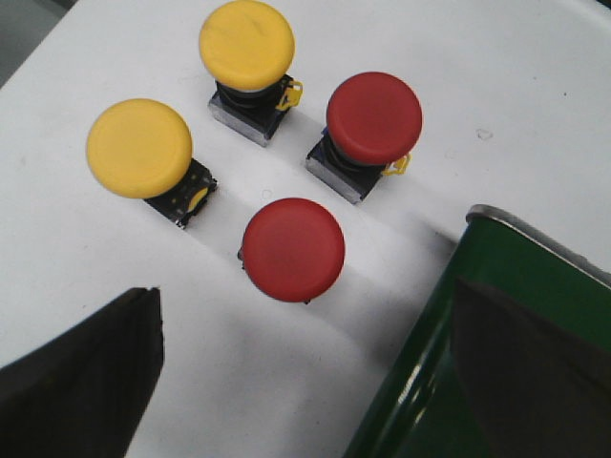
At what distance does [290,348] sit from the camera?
23.5cm

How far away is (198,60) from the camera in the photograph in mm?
264

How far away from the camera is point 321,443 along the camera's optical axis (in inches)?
8.91

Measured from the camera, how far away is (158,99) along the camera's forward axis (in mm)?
257

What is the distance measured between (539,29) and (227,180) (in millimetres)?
209

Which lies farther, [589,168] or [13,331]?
[589,168]

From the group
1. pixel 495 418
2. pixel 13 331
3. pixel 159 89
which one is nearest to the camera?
pixel 495 418

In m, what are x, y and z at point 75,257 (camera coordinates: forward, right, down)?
(0.236, -0.115, 0.025)

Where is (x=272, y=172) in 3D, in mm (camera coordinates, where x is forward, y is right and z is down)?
(253, -18, -19)

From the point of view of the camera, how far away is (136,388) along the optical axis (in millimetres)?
95

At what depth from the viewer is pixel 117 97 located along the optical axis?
256 mm

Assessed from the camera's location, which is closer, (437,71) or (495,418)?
(495,418)

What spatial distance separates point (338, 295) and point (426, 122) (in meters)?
0.11

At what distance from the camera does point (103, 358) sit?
8.2cm

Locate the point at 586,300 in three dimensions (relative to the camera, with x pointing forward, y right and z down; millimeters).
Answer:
(181, 107, 35)

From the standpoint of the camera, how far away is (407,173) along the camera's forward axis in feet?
0.85

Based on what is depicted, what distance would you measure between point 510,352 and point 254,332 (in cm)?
16.3

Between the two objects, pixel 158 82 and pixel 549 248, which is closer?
pixel 549 248

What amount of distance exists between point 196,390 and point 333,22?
214 millimetres

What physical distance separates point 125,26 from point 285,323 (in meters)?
0.19

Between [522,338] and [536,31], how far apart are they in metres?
0.26

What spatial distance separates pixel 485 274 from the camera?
0.18 metres

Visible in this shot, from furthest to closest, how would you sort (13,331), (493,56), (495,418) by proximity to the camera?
(493,56) → (13,331) → (495,418)
